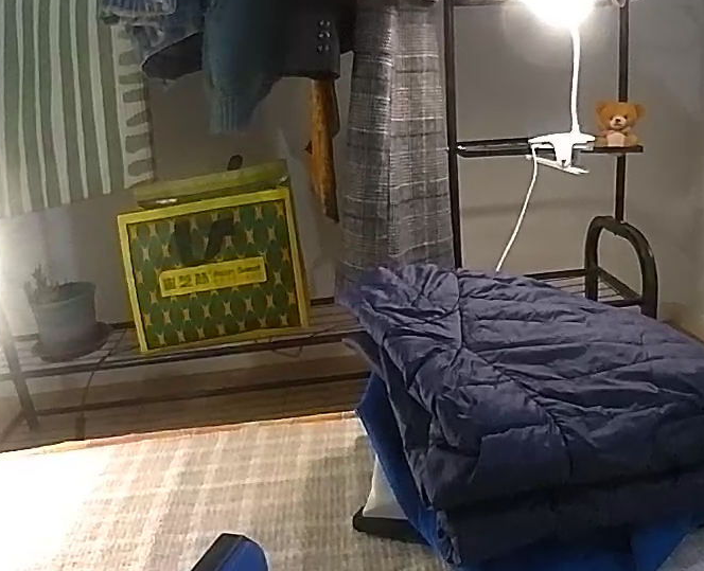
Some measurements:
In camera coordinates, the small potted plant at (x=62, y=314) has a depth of 1.32 m.
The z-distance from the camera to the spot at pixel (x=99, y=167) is 1.25 m.
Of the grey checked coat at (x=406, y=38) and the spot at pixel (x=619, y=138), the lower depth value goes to the grey checked coat at (x=406, y=38).
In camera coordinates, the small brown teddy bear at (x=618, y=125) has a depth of 1.25 m.
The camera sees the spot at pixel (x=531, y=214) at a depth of 1.67 m.
